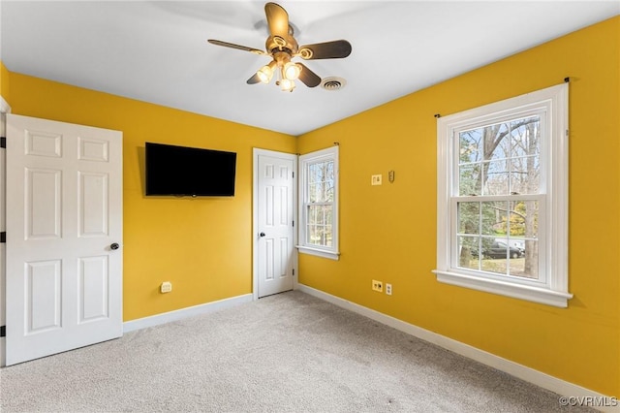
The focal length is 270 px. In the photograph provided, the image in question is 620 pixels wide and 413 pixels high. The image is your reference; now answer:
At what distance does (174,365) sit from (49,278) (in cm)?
136

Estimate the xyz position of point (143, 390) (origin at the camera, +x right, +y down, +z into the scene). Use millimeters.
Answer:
(-1194, 1319, 1969)

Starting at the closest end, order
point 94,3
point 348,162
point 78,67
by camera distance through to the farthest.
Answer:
point 94,3
point 78,67
point 348,162

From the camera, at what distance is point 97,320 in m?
2.62

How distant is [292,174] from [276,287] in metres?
1.74

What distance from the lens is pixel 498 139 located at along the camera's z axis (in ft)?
7.47

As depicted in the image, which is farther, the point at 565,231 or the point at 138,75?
the point at 138,75

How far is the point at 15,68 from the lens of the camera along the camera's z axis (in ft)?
7.57

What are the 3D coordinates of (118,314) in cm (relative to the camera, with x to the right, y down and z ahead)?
(-191, 108, 273)

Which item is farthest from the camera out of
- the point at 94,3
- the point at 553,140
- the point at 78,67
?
the point at 78,67

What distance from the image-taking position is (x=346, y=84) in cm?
261

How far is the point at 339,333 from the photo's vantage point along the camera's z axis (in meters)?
2.82

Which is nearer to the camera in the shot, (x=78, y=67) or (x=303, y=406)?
(x=303, y=406)

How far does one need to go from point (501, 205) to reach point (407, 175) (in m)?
0.88

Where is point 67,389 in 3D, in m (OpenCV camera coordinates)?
(-1.75, 1.32, 1.97)

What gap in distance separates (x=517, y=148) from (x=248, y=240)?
3133 mm

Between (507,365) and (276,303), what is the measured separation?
252 cm

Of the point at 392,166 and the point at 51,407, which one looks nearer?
the point at 51,407

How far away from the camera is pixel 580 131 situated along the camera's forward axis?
71.9 inches

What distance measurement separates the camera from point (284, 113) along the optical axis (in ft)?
11.1

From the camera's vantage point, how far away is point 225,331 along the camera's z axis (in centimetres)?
289

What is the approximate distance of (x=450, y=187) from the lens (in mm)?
2512

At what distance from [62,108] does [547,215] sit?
4.21 m
